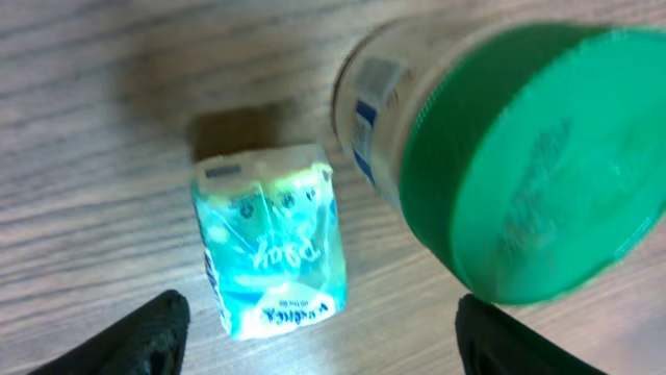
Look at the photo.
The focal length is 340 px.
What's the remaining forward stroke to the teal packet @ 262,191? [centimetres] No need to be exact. approx. 3 cm
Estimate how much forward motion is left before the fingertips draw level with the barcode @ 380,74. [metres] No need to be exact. approx. 0.04 m
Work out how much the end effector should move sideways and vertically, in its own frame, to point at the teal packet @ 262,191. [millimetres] left: 22 mm, up: 23 mm
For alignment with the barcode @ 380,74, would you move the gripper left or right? right
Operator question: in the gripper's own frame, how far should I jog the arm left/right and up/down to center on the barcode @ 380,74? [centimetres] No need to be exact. right: 2 cm, up: 6 cm
